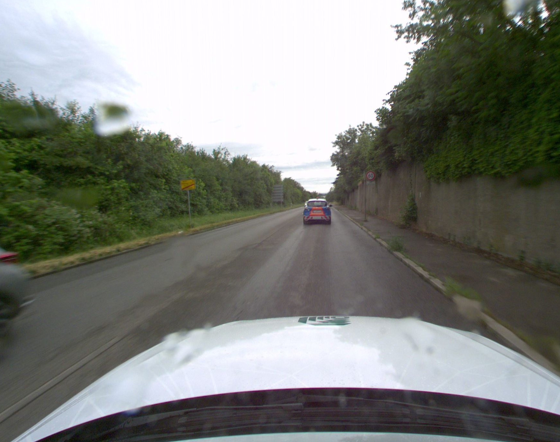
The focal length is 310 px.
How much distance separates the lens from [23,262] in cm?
433

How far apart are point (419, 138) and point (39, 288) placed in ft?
38.4

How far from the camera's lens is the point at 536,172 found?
5.27m

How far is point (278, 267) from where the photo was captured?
7.11m

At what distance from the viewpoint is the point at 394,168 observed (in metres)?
18.1

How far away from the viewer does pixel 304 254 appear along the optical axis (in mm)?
8622

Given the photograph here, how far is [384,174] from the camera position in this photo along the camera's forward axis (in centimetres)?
2136

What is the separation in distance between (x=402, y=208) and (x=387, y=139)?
4139mm

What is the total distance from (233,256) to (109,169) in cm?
1141

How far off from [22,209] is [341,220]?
52.8 feet

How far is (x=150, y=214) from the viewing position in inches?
677

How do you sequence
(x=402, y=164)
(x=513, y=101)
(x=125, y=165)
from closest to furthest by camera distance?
1. (x=513, y=101)
2. (x=402, y=164)
3. (x=125, y=165)

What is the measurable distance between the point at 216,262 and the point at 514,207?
7095 mm

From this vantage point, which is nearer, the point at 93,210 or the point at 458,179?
the point at 458,179

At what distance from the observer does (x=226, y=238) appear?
1375cm

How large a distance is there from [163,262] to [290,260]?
10.8 feet

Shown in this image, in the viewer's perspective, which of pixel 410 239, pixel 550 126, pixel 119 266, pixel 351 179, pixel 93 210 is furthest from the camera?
pixel 351 179

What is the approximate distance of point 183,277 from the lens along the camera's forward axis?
6794 mm

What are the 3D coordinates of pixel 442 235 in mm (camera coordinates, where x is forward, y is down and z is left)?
(10335, 508, -5670)

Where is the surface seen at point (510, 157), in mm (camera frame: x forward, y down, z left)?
(5911, -1299, -4823)

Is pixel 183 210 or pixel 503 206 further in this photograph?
pixel 183 210

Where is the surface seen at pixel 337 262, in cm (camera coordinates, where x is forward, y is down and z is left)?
(742, 97, -139)
